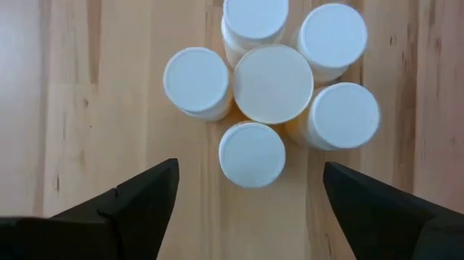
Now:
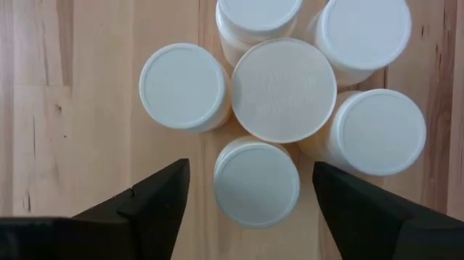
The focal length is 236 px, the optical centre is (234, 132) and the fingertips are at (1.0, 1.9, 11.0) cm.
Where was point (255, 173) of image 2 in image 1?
[251, 146]
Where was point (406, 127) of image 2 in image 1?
[364, 113]
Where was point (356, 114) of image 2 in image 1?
[327, 102]
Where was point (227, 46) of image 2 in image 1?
[229, 50]
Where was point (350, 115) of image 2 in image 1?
[322, 102]
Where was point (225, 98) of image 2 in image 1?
[228, 90]
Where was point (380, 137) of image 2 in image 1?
[345, 120]
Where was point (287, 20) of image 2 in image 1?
[276, 30]
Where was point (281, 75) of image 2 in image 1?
[271, 72]
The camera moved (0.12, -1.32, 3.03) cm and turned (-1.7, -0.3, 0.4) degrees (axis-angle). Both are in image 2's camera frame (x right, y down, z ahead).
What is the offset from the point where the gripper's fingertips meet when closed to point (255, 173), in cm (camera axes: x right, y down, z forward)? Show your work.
Same point in image 1: (251, 146)
Lens distortion: small
Corrected for the turn = (251, 146) rotated by (1.7, 0.3, -0.4) degrees = (252, 139)
Disparity in y = 139 - 173 = -34 px
Pixels from centre = 139 - 132 = 7 px
Depth = (focal length * move down - pixels from centre * move ahead) / disparity = (236 * (-1.32) - 7 * 3.03) / (-34) = (-311.52 - 21.21) / (-34) = -332.73 / (-34) = 9.8 cm
Right of the camera = (x - centre x) * depth / focal length = (255 - 234) * 9.8 / 236 = 0.9 cm
Down from the camera = (y - centre y) * depth / focal length = (173 - 132) * 9.8 / 236 = 1.7 cm
Offset = (right, down, depth) - fingertips = (0.9, 1.7, 9.8) - (1.0, 1.9, 11.0) = (-0.1, -0.2, -1.2) cm
Between the fingers? yes
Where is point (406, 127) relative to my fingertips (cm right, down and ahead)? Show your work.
Same point in image 1: (364, 113)
Lens distortion: small
Corrected for the turn = (364, 113) rotated by (1.7, 0.3, -0.4) degrees = (366, 105)
Disparity in x = 366 - 406 = -40 px
Pixels from centre = 366 - 234 = 132 px
Depth = (focal length * move right - pixels from centre * move ahead) / disparity = (236 * 0.12 - 132 * 3.03) / (-40) = (28.32 - 399.96) / (-40) = -371.64 / (-40) = 9.3 cm
Right of the camera = (x - centre x) * depth / focal length = (406 - 234) * 9.3 / 236 = 6.8 cm
Down from the camera = (y - centre y) * depth / focal length = (127 - 132) * 9.3 / 236 = -0.2 cm
Offset = (right, down, depth) - fingertips = (6.8, -0.2, 9.3) - (1.0, 1.9, 11.0) = (5.8, -2.1, -1.7) cm
Between the fingers? no
